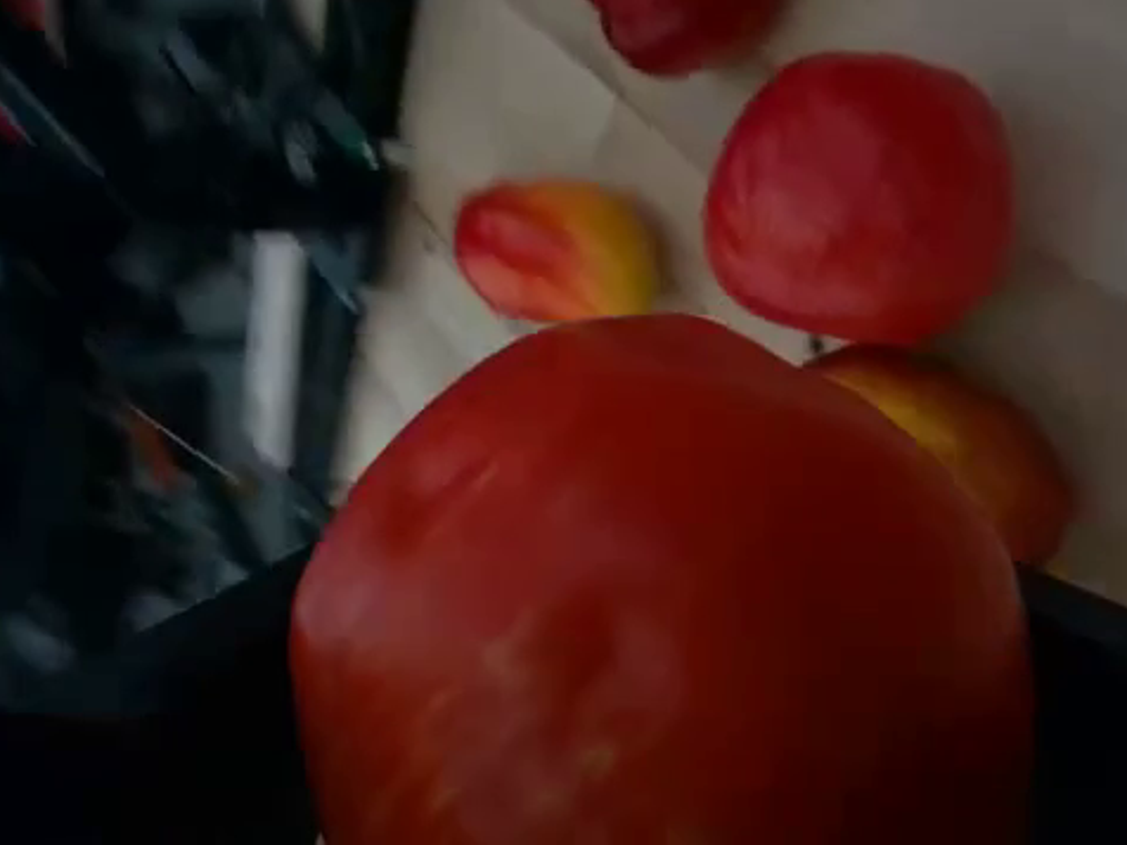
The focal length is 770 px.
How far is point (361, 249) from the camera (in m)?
0.50
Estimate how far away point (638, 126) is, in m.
0.32
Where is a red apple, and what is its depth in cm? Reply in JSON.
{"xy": [661, 595], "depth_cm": 5.9}
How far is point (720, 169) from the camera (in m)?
0.20
